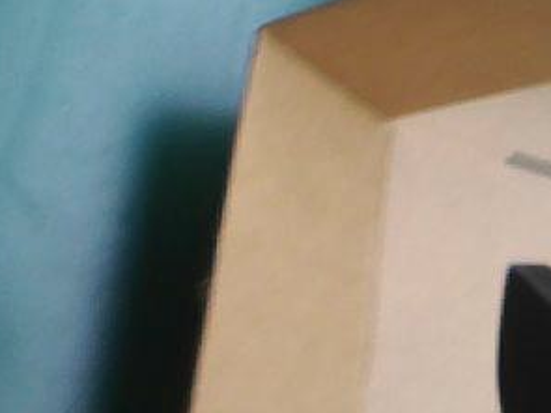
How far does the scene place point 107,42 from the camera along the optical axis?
335mm

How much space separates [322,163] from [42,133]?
0.329 feet

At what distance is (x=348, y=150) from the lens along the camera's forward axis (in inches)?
13.82

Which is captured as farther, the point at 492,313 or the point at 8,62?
the point at 492,313

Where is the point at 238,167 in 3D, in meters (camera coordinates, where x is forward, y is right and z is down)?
(0.289, -0.012, -0.012)

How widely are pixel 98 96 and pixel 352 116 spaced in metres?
0.097

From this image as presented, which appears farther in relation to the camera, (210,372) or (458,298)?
(458,298)

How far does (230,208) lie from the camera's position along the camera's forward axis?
0.286 metres

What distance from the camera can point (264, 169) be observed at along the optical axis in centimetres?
30.2

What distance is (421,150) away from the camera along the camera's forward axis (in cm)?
39.1

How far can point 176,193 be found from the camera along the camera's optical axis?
0.338 metres

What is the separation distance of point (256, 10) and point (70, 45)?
8.0cm

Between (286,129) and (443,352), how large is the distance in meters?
0.122

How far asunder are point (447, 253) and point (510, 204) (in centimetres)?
4.1

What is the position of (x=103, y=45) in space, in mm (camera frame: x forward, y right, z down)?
(334, -63, -59)

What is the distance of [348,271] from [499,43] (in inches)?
3.96

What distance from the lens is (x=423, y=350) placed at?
375 millimetres

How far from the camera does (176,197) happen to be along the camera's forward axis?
0.338 meters

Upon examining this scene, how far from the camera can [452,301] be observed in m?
0.385

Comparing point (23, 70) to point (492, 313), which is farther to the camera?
point (492, 313)

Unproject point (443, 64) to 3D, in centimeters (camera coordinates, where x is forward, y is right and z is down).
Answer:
(32.5, 5.9, -5.0)
